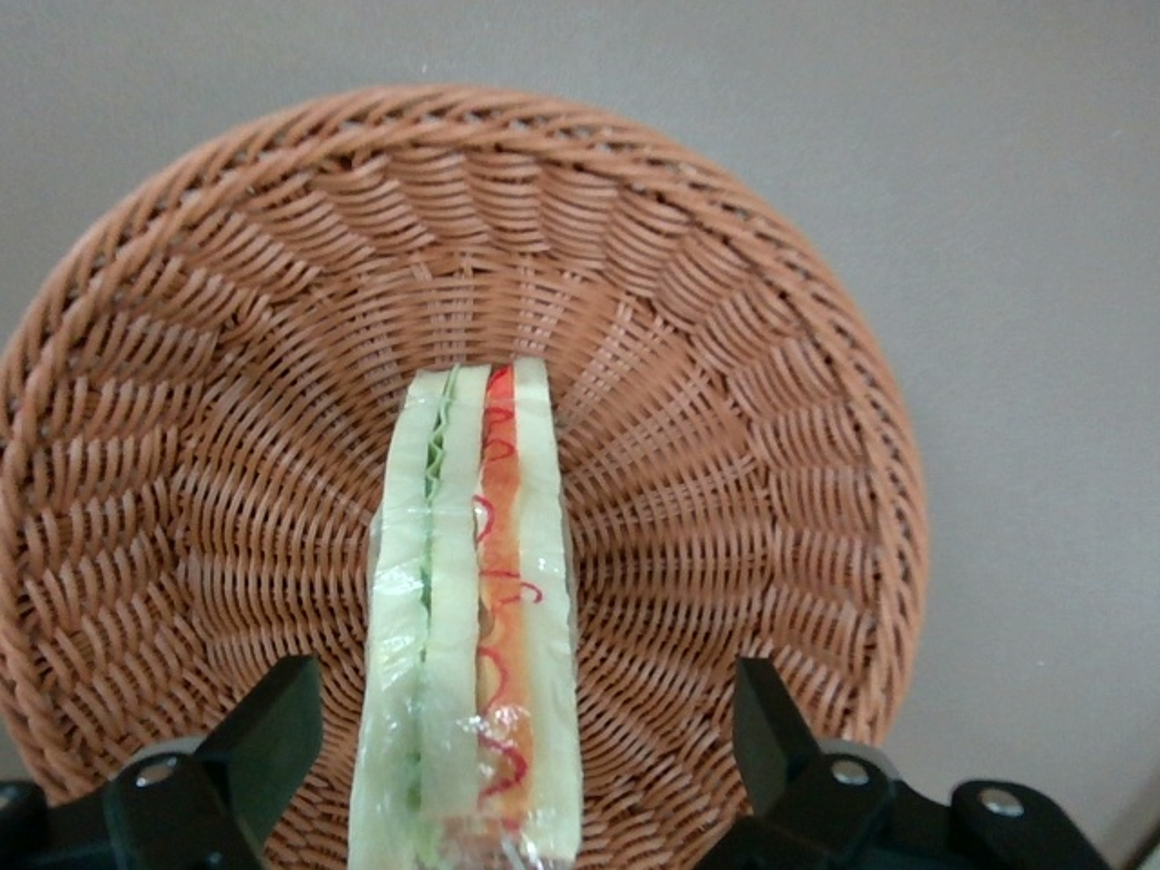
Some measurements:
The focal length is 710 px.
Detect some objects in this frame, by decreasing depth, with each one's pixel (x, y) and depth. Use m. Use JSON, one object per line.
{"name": "brown wicker basket", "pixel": [203, 394], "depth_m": 0.249}
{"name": "wrapped sandwich", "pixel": [468, 754], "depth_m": 0.152}

